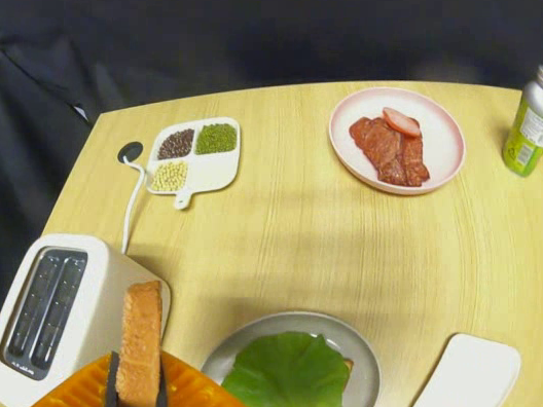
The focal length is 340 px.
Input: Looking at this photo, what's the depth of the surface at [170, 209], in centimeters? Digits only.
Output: 49.1
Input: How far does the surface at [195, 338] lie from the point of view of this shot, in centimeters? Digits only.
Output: 36.7
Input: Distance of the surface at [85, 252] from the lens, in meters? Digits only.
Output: 0.271
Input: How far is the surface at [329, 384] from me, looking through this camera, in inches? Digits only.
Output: 11.4
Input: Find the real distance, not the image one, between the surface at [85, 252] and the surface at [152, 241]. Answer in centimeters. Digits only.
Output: 19.1
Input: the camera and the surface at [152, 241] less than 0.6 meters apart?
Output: yes
